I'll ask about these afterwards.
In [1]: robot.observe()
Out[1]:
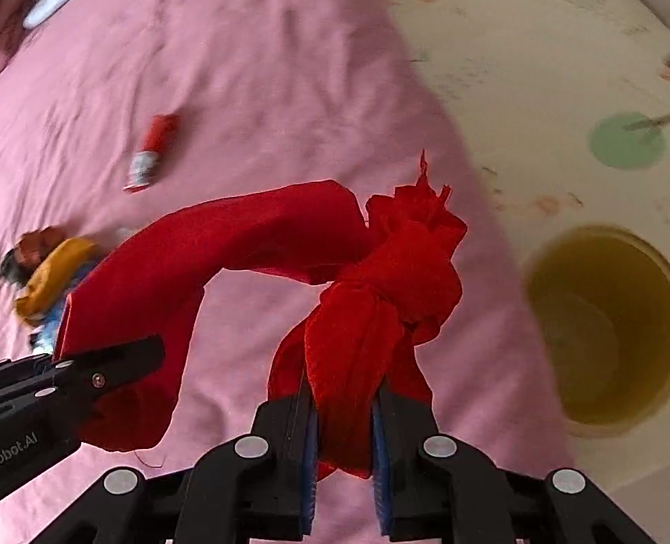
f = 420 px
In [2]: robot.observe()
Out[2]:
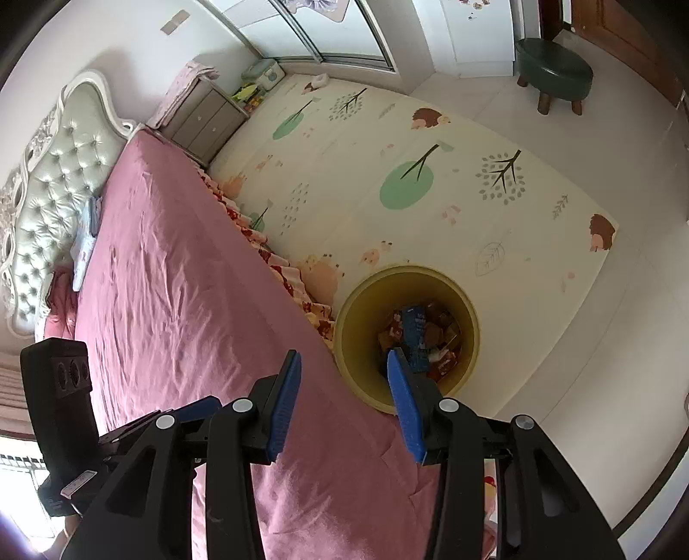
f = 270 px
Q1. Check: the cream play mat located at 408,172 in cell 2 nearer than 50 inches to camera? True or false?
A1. true

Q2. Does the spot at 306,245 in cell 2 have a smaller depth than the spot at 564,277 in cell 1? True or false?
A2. false

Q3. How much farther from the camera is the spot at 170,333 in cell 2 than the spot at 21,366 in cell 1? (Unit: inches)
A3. 9.4 inches

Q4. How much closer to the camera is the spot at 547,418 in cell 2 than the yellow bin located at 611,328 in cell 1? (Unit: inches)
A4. 6.4 inches

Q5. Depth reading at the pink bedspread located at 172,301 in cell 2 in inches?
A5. 15.7 inches

